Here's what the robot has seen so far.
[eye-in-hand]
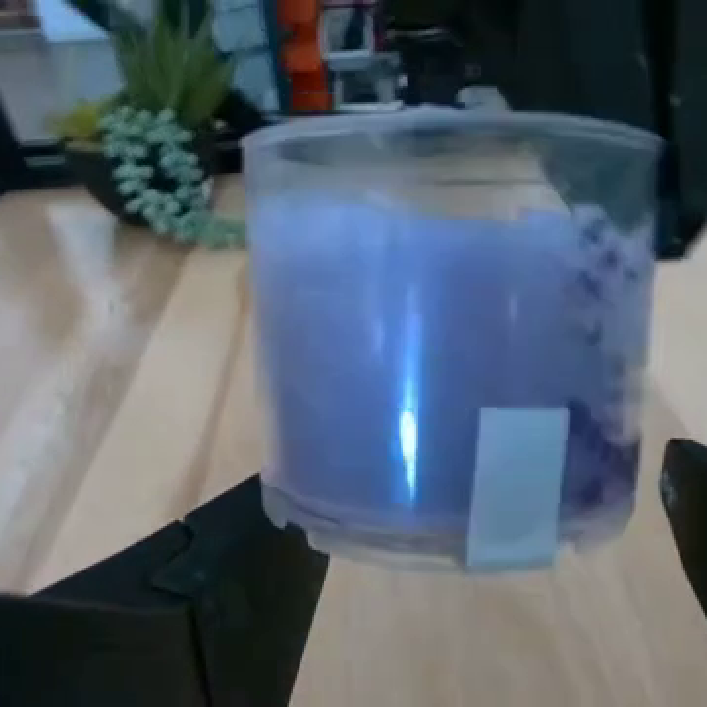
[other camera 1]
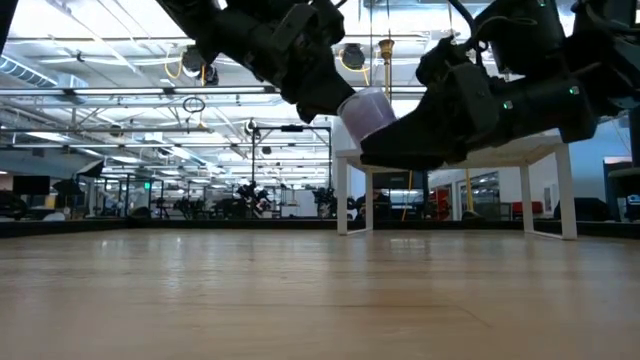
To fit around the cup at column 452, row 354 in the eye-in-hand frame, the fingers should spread 4.5cm.
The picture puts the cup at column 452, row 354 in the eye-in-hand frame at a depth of 6.3cm.
